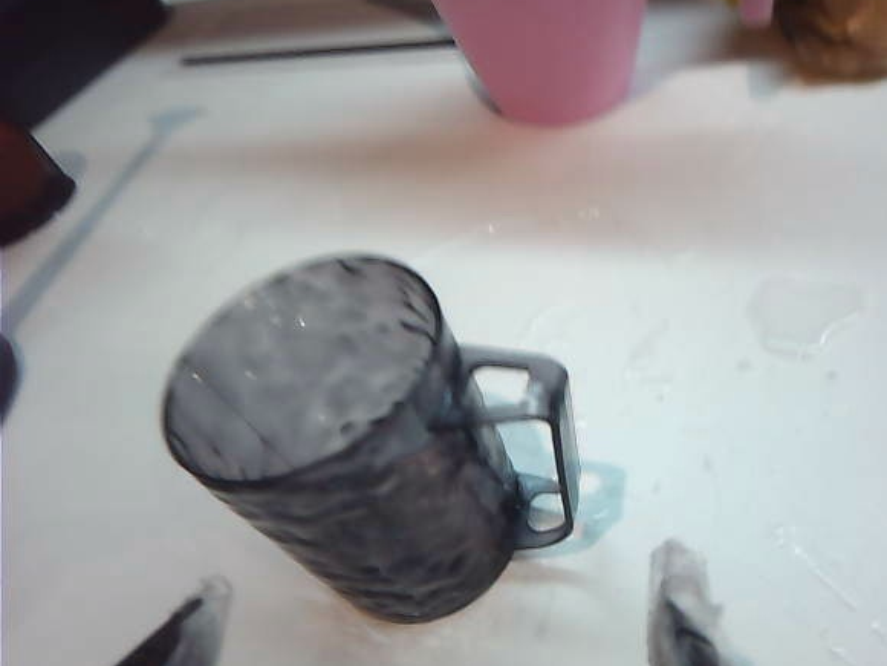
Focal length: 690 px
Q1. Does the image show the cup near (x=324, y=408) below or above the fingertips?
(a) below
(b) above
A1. b

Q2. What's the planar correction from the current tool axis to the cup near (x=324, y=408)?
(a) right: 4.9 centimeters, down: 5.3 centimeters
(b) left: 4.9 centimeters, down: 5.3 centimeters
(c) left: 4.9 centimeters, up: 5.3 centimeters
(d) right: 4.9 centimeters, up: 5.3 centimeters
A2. b

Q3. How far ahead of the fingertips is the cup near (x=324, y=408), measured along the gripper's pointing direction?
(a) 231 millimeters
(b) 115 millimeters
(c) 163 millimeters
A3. b

